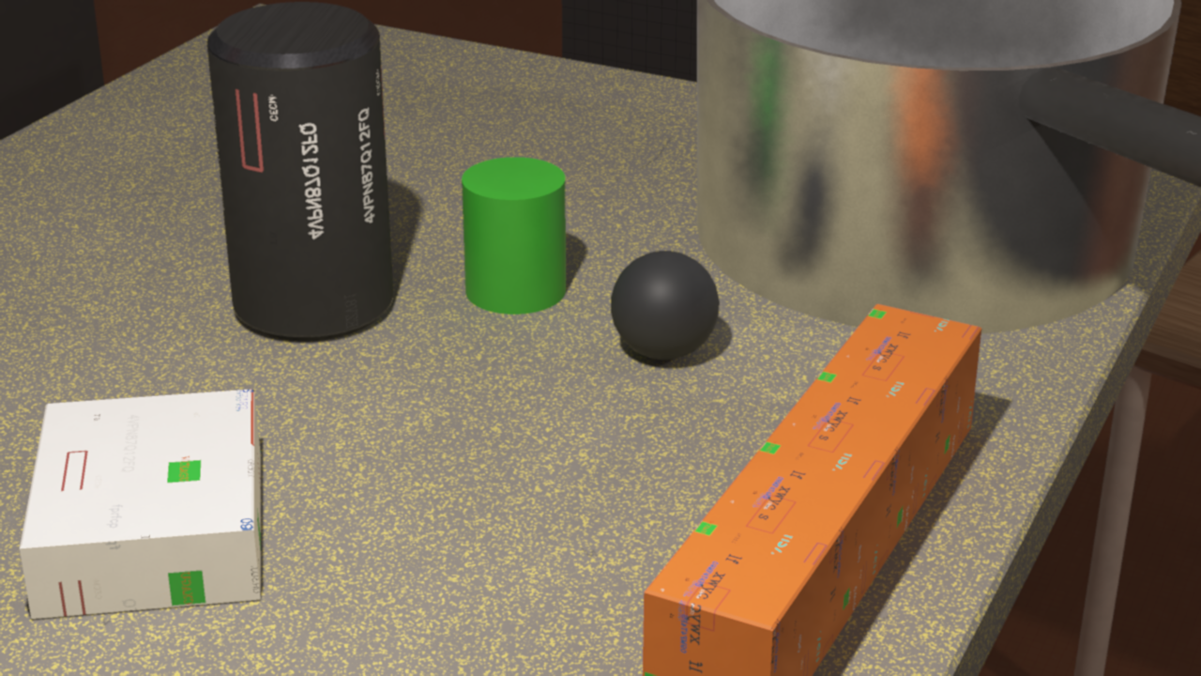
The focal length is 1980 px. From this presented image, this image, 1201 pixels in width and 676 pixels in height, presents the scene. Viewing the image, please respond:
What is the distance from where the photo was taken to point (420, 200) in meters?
0.91

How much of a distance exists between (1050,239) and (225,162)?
327 millimetres

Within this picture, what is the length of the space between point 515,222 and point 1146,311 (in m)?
0.27

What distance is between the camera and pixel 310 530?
0.68 meters

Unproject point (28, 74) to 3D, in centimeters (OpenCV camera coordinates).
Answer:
(-34.0, -15.7, 117.7)

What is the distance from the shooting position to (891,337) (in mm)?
708

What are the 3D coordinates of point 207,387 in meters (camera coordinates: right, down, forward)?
(-0.151, 0.019, 0.763)

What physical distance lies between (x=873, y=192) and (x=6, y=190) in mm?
410

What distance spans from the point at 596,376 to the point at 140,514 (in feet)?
0.67

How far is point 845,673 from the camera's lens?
0.61 metres

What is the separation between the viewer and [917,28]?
94.0 centimetres

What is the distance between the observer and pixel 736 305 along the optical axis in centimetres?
82.3

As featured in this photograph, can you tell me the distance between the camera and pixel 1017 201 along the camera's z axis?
774 mm

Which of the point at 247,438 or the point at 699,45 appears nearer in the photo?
the point at 247,438

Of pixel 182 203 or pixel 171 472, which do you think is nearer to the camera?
pixel 171 472

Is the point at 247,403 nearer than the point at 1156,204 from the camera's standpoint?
Yes

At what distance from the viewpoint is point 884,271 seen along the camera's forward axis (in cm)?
79.1
